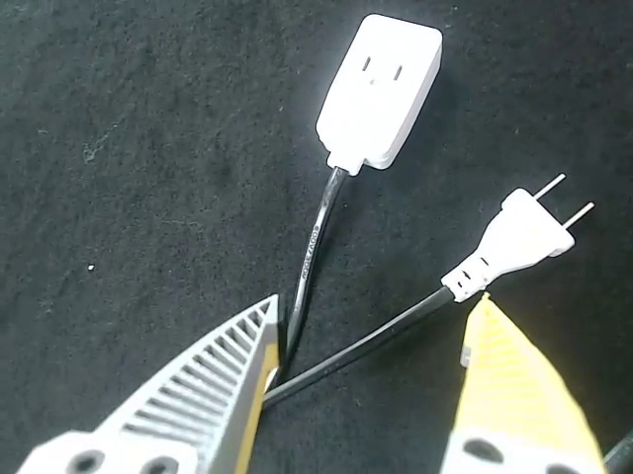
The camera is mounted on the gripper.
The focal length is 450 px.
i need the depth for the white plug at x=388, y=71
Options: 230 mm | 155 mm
155 mm
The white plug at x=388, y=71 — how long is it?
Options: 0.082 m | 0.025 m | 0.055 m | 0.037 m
0.055 m
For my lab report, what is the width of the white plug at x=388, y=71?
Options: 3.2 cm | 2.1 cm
3.2 cm
